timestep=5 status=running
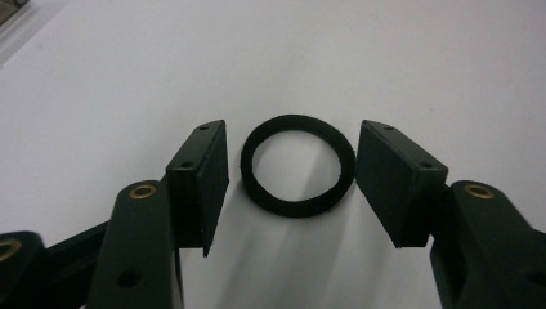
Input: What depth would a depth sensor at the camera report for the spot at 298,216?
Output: Its depth is about 0.108 m.
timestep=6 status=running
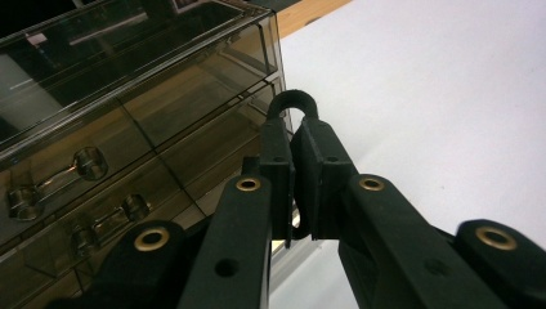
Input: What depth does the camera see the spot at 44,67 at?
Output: 0.179 m from the camera.
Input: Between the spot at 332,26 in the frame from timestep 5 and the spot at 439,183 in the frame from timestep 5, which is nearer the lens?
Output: The spot at 439,183 in the frame from timestep 5, it seems.
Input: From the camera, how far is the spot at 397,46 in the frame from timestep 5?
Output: I'd estimate 0.146 m.
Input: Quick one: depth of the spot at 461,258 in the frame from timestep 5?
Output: It's roughly 0.063 m from the lens.
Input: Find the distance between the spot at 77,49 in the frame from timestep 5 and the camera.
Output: 0.143 m or so.
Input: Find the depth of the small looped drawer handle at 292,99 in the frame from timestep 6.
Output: 0.109 m from the camera.
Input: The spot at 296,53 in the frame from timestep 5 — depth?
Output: About 0.143 m.
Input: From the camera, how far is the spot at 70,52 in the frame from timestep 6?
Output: Around 0.184 m.
